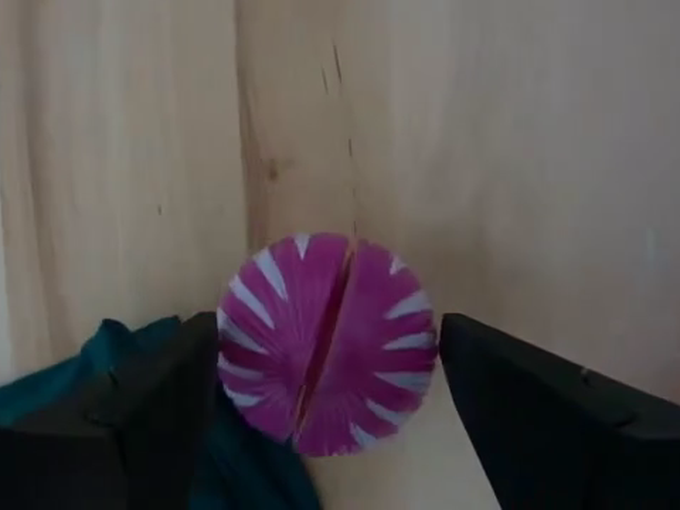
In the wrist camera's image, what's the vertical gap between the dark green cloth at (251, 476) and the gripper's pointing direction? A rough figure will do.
Down: 51 mm.

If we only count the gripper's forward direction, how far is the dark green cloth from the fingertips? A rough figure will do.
8 mm.

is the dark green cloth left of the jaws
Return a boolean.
True

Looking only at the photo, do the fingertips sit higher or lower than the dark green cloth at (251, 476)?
Higher.

